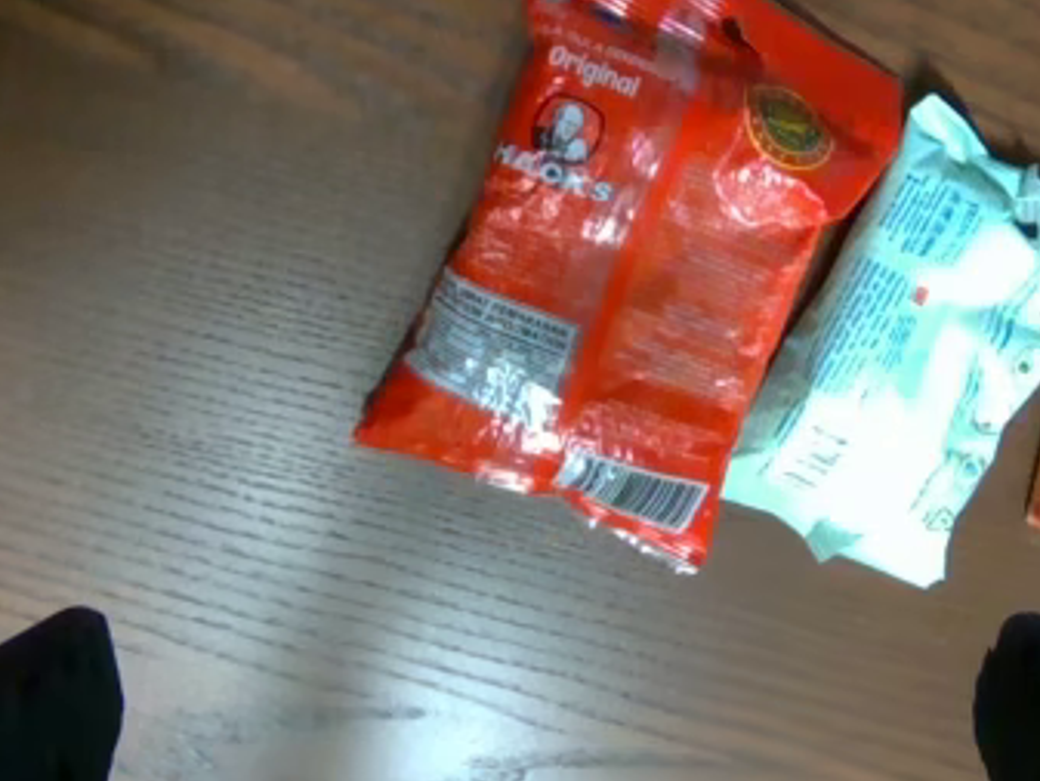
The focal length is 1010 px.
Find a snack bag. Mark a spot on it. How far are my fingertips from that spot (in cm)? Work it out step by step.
Where the fingertips would meet: pixel (529, 668), depth ≈ 9.5 cm
Snack bag: pixel (702, 125), depth ≈ 25.8 cm
Forward = object depth - fingertip depth = 25.8 - 9.5 = 16.3 cm
Right of the fingertips ≈ 4.3 cm
Down from the fingertips ≈ -8.2 cm
Total distance = √(forward² + right² + down²) = √(16.3² + 4.3² + (-8.2)²) = 18.7 cm
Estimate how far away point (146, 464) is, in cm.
30.1
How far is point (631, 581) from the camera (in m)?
0.32
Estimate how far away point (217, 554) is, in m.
0.31
